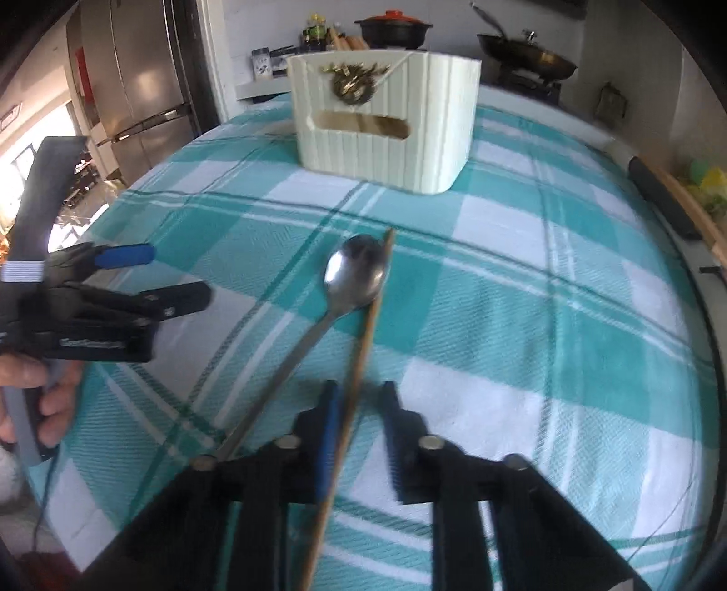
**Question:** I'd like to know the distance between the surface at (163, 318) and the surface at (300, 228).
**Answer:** 4.8 inches

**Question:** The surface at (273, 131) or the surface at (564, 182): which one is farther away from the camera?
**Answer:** The surface at (273, 131)

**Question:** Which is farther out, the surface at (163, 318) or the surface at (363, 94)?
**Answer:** The surface at (363, 94)

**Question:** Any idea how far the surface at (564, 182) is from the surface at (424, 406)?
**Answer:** 13.6 inches

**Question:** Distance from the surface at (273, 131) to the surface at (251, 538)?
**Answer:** 19.0 inches

